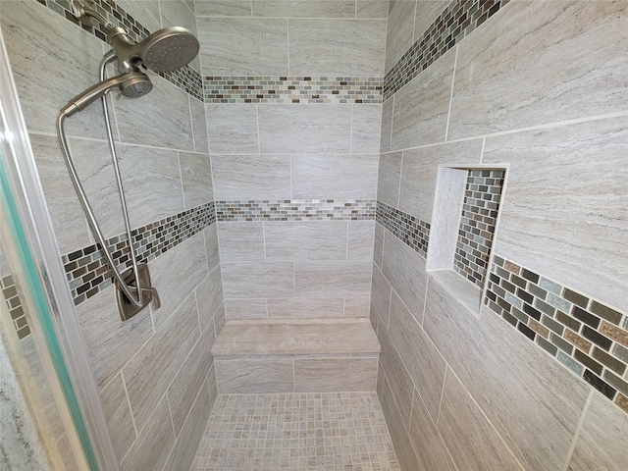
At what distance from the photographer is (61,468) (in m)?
0.53

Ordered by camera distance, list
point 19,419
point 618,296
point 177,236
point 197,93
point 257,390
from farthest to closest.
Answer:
point 257,390, point 197,93, point 177,236, point 19,419, point 618,296

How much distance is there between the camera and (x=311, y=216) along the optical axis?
5.36ft

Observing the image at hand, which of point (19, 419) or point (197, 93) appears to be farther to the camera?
point (197, 93)

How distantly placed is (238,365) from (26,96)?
1571 mm

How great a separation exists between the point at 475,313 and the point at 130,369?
1.11 metres

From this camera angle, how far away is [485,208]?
32.8 inches

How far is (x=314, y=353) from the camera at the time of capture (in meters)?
1.58

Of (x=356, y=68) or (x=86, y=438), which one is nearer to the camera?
(x=86, y=438)

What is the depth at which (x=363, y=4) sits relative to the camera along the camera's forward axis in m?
1.36

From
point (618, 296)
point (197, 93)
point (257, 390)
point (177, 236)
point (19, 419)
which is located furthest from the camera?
point (257, 390)

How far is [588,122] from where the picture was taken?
0.41 meters

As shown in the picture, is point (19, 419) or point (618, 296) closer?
point (618, 296)

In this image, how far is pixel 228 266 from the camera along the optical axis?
1718 mm

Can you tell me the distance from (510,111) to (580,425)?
63 cm

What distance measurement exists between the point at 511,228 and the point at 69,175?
1.08m

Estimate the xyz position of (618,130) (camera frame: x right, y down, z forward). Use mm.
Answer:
(451, -156, 367)

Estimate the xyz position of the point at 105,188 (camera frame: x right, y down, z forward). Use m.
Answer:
(-0.63, -0.14, 0.75)

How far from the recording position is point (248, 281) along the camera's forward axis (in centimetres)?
174

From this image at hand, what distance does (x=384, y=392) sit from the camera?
1509mm

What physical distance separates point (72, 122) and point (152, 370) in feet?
2.88

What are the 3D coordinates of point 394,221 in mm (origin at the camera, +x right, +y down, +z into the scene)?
(431, -76, 1321)

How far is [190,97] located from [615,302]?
1661 mm
